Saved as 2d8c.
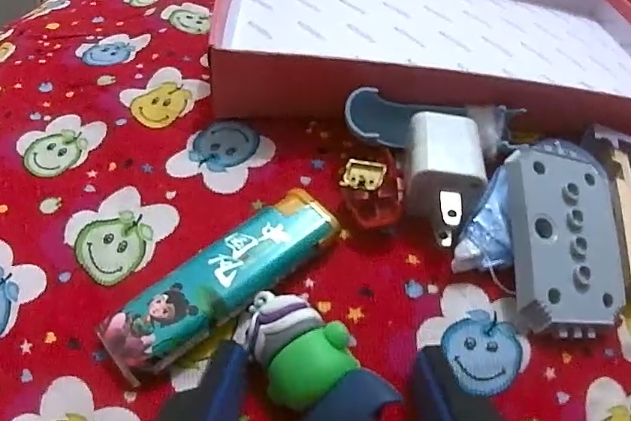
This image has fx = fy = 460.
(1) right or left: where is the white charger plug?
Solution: Right
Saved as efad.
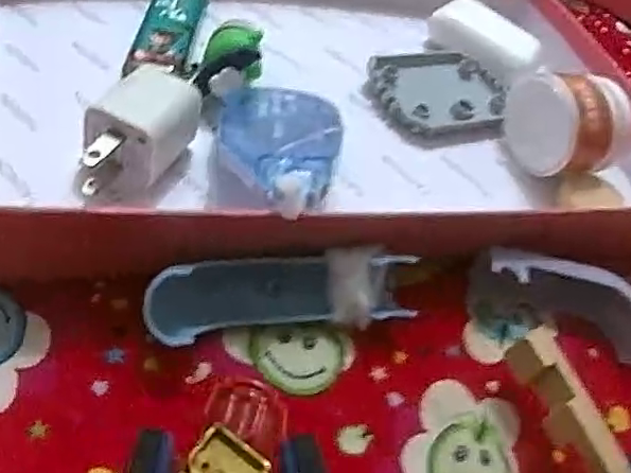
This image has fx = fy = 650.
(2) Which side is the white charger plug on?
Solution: Left
